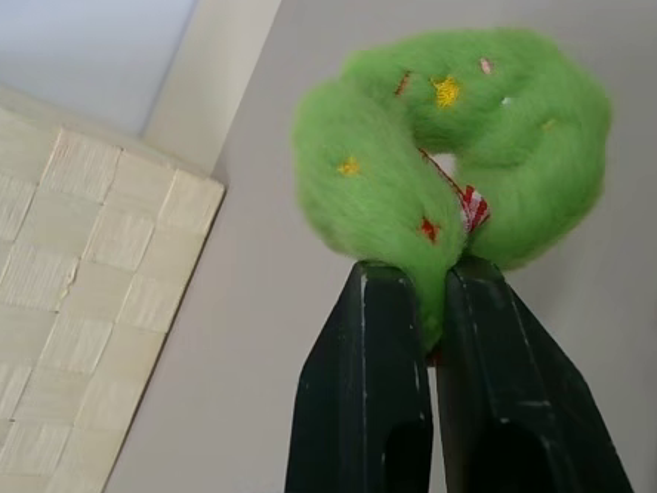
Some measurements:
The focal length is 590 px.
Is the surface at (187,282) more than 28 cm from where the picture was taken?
Yes.
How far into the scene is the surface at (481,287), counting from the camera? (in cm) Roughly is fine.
~8 cm.
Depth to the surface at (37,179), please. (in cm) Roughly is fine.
~31 cm.
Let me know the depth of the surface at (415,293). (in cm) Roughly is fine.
~8 cm.
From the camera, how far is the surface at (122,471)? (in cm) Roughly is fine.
~39 cm.
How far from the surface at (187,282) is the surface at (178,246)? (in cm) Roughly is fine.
~3 cm.
